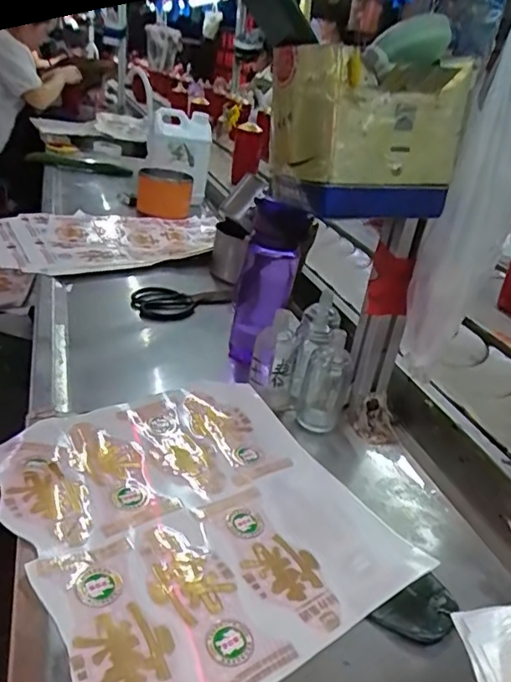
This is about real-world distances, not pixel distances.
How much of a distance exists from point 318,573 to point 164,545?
5.22 inches

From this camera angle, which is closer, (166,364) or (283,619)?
(283,619)

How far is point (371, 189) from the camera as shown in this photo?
1.569 ft

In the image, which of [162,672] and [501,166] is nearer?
[162,672]

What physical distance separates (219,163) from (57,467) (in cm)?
155.4

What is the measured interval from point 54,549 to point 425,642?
0.298 m

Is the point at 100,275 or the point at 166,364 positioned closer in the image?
the point at 100,275

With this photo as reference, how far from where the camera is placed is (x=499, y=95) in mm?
438

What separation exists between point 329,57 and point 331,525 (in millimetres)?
409

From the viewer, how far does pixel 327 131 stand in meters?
0.451

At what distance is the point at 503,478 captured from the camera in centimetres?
55.8

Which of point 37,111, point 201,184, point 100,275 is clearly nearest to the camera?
point 100,275

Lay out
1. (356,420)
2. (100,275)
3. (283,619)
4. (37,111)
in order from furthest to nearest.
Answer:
(37,111) → (100,275) → (356,420) → (283,619)

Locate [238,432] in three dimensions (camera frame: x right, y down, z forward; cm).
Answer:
(-2.0, 10.5, 60.8)

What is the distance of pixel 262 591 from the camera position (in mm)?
428

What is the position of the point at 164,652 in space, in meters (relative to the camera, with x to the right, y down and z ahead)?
(-0.063, 0.216, 0.370)

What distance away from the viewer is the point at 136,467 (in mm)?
528

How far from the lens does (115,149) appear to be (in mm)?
1736

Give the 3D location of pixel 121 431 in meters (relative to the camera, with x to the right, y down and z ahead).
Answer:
(-0.146, 0.098, 0.577)

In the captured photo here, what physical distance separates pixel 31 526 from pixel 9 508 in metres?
0.027

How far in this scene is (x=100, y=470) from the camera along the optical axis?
0.503 metres

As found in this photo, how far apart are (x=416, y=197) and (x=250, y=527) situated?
343 mm

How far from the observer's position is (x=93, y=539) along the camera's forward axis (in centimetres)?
43.8
